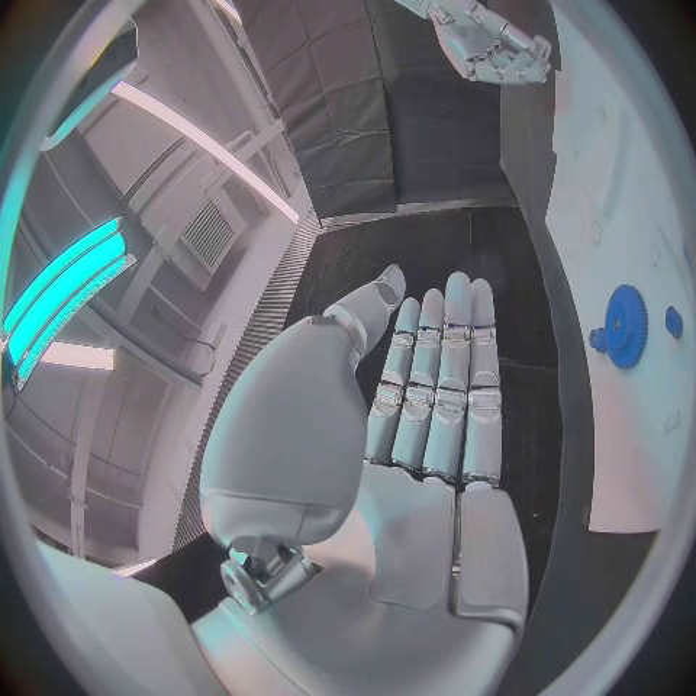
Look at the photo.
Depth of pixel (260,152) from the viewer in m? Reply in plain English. I'd say 1.78 meters.
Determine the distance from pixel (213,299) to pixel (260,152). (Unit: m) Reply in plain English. Estimated: 1.57 meters.
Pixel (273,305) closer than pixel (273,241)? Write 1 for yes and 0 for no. 1
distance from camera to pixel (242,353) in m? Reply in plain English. Around 1.10 meters.
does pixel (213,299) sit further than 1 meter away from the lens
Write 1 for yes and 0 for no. 1
